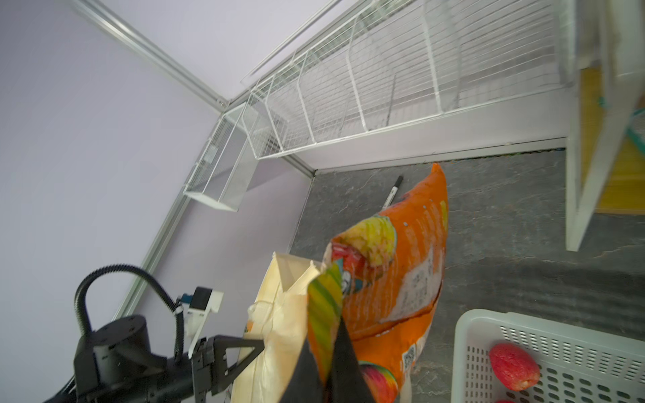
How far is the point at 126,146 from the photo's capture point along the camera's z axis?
574 millimetres

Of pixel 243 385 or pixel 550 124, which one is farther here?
pixel 550 124

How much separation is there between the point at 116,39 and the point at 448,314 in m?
0.96

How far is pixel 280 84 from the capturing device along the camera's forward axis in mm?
533

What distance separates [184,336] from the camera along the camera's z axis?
345mm

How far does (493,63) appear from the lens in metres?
0.37

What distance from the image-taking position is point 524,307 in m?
0.37

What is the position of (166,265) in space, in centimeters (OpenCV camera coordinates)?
(-44.6, 18.6, 62.9)

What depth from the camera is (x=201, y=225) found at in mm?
694

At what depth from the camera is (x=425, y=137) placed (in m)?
0.57

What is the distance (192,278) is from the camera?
2.214 ft

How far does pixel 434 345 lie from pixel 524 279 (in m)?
0.44

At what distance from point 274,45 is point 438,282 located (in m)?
0.51

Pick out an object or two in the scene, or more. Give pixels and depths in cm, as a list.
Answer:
- orange snack packet [393, 279]: 10.1 cm

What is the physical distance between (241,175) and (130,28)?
422 mm

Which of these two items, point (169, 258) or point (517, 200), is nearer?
point (517, 200)

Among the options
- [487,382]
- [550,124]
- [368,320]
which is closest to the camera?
[368,320]

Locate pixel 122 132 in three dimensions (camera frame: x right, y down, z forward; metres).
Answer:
(-0.515, -0.147, 0.569)
